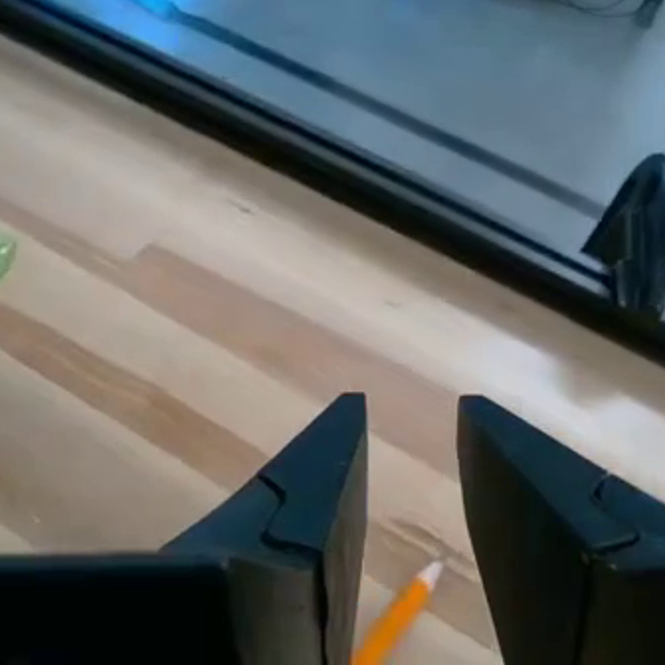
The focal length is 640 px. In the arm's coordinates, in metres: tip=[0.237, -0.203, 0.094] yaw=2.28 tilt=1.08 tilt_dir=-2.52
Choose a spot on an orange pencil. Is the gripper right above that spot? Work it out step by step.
Orange pencil: at (394, 622)
Going straight down, the gripper lands at: (335, 614)
Error right in the image ≈ 0.019 m
Error up in the image ≈ -0.001 m
Image right, in the arm's axes = (cos(yaw), sin(yaw)) = (cos(2.28), sin(2.28)) = (-0.651, 0.759)
Image up, in the arm's axes = (-sin(yaw), cos(yaw)) = (-0.759, -0.651)
Move = error right * image right + error up * image up = 0.019 * (-0.651, 0.759) + (-0.001) * (-0.759, -0.651) = (-0.012, 0.015) m
Goal = tip + move = (0.237, -0.203) + (-0.012, 0.015) = (0.225, -0.188) m
Length of the move = sqrt((-0.012)^2 + 0.015^2) = 0.019 m
Lined up (within 0.02 m)? 0.019 < 0.02, so yes
